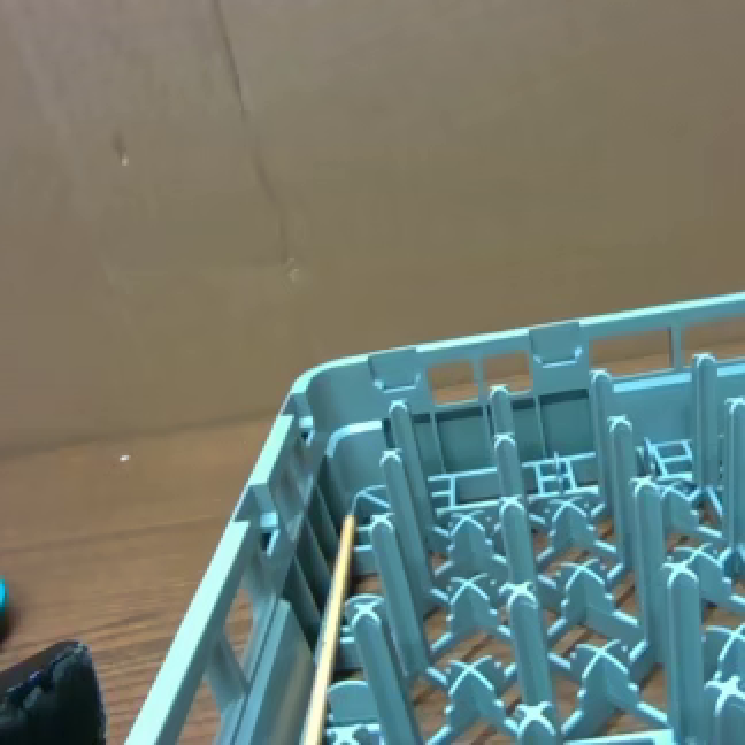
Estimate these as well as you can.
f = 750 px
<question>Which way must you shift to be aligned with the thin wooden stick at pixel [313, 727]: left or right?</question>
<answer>Left.</answer>
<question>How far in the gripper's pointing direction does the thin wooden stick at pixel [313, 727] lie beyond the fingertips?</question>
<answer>0.145 m.</answer>
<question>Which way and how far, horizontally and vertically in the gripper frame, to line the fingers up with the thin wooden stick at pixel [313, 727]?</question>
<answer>Left 0.057 m and down 0.167 m.</answer>
